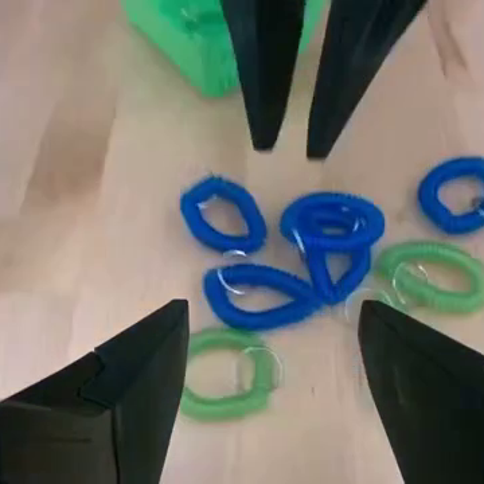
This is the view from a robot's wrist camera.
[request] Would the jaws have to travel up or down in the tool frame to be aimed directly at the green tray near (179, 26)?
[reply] up
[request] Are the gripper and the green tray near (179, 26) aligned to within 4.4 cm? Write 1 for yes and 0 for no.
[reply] 0
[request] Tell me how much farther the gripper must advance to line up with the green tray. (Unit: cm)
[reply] 19.6 cm
